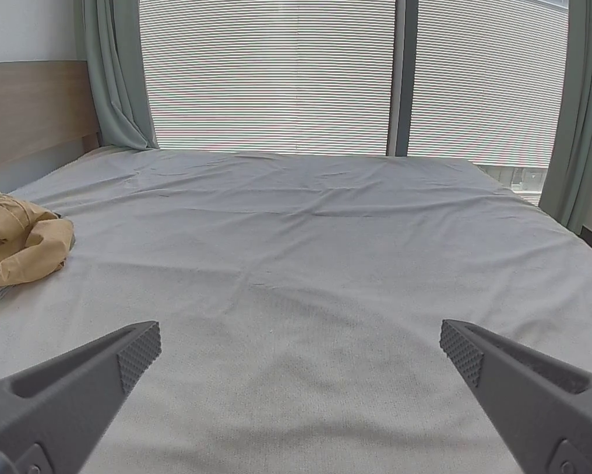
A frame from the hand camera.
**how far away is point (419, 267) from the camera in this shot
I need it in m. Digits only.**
0.61

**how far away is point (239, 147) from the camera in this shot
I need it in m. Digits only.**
1.53

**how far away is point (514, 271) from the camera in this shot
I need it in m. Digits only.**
0.57

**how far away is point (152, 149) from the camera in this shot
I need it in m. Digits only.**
1.46

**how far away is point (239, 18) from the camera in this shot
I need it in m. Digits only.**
1.22

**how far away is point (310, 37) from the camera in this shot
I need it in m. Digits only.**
1.27

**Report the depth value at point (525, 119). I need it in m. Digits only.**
1.28

